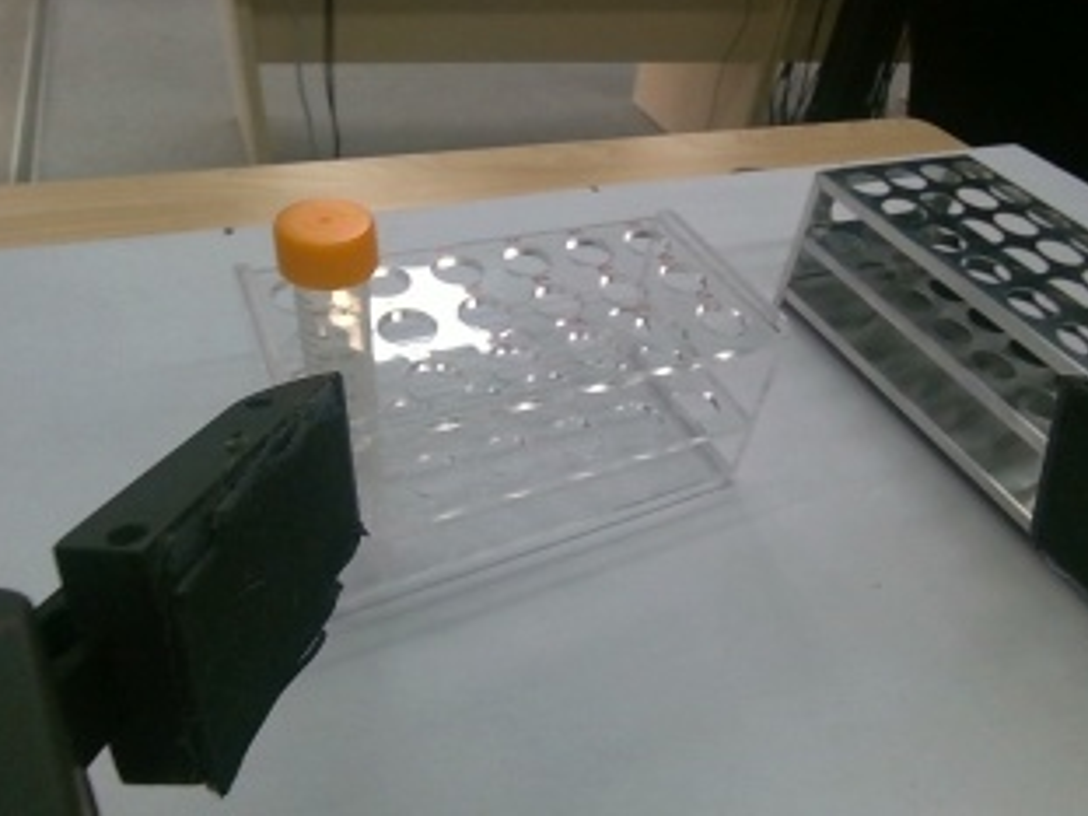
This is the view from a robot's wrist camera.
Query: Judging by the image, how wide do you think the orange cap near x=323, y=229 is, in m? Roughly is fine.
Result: 0.02 m
